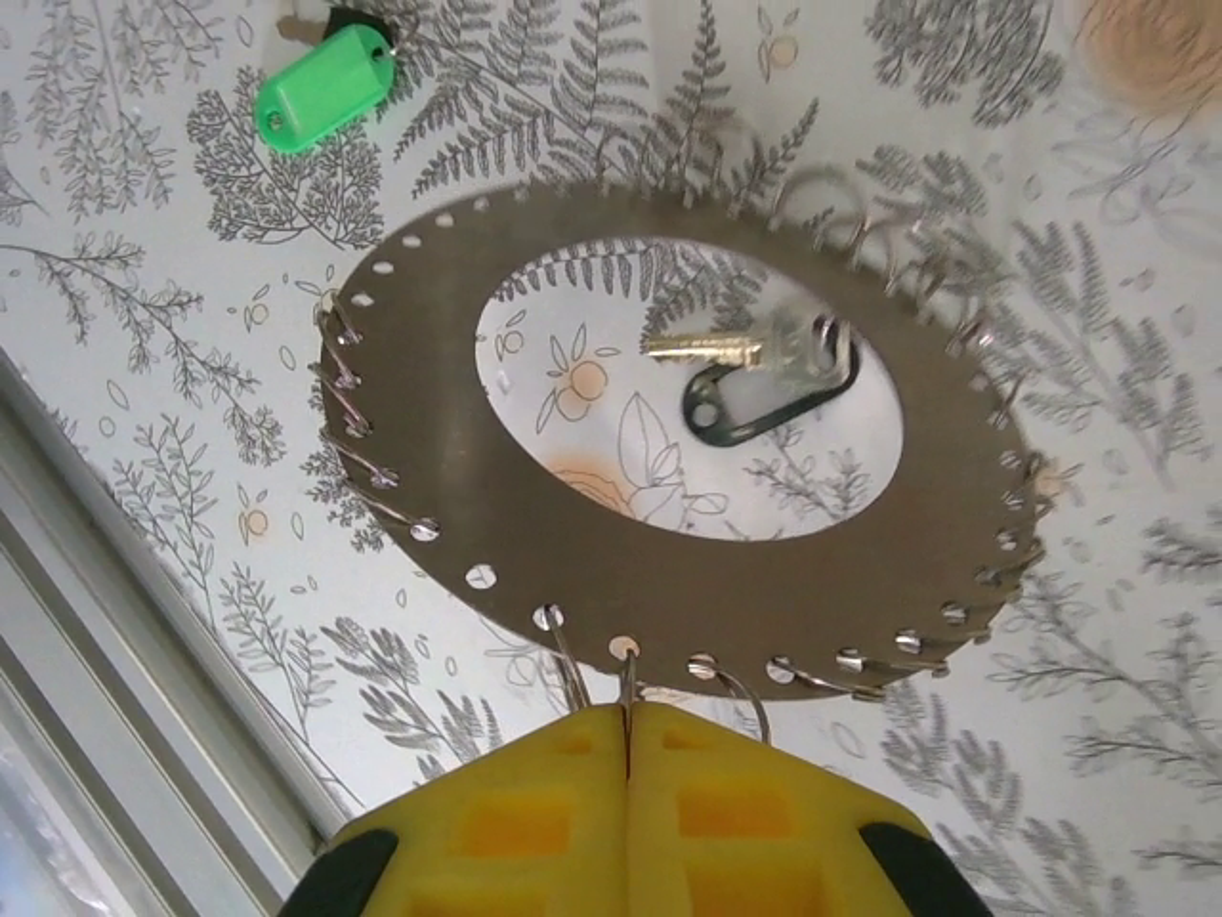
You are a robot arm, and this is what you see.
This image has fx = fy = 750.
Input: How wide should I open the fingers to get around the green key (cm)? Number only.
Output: 2.1
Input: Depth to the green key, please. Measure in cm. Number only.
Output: 21.0
